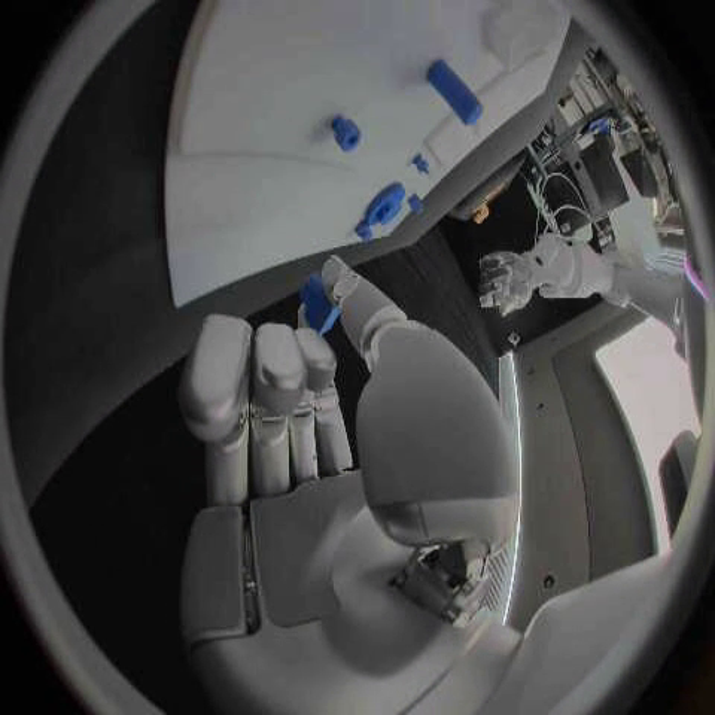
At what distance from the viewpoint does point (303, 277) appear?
29.7 centimetres

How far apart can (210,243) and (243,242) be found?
3.0 centimetres

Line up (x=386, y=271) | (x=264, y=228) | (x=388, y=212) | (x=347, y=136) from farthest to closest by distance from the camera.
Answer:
(x=386, y=271)
(x=388, y=212)
(x=264, y=228)
(x=347, y=136)

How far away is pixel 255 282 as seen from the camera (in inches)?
8.00

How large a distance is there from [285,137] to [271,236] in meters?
0.086

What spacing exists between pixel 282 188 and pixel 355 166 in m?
0.066

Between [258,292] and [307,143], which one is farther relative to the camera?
[258,292]

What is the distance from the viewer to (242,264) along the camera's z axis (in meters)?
0.152

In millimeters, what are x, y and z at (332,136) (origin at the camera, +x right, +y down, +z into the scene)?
(-11, -101, 87)

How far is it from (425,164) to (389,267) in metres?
1.040

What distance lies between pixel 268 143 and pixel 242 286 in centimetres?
14.0

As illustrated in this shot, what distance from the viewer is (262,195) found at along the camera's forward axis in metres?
0.108

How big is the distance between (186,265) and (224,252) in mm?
30

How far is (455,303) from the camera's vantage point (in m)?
1.859

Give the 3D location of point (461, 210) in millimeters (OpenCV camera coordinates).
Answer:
(825, -886, 1231)

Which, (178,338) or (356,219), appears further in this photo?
(356,219)

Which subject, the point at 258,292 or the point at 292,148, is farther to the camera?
the point at 258,292

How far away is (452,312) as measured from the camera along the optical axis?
1.713 meters

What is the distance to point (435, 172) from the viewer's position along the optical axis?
0.242 meters

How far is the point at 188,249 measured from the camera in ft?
0.306

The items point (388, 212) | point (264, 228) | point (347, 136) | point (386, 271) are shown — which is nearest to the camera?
point (347, 136)

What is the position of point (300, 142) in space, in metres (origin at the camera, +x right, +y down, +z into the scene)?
(-0.027, -0.090, 0.080)

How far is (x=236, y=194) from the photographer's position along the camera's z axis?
3.56 inches
